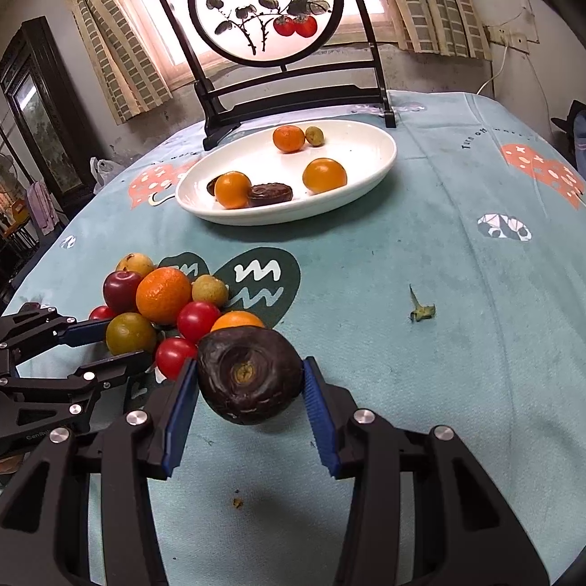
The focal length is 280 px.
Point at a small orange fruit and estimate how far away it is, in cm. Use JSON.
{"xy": [164, 290], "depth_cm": 19.4}
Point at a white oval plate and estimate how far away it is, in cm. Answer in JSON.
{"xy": [364, 149], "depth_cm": 28.5}
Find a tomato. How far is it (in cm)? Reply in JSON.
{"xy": [174, 350], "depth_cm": 16.5}
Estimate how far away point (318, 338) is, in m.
0.162
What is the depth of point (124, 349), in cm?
17.8
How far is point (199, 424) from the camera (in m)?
0.151
